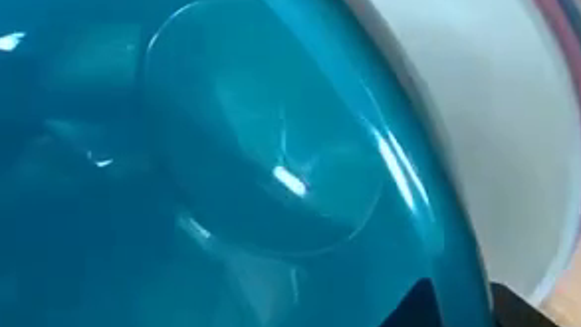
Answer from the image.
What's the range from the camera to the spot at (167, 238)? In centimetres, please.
17.7

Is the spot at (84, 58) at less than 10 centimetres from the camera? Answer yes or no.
no

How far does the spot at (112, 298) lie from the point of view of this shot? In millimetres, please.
175

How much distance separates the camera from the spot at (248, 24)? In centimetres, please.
14.8

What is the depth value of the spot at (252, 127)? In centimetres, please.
15.9

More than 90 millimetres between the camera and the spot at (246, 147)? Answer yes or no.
yes

